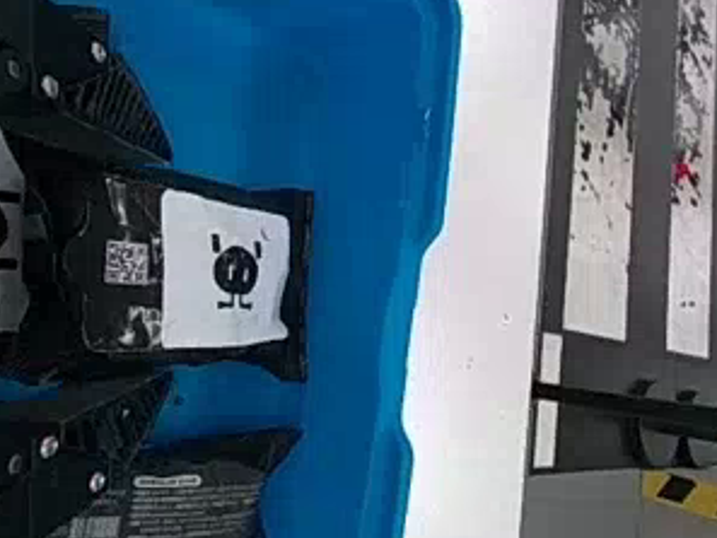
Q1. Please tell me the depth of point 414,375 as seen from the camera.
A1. 305 millimeters.

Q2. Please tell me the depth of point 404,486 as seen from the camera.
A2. 202 millimeters.

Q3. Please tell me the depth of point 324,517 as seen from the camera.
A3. 212 millimeters.

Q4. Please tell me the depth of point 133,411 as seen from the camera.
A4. 150 millimeters.

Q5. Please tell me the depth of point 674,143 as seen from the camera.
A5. 2276 millimeters.

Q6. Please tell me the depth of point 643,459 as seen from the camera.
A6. 1947 millimeters.

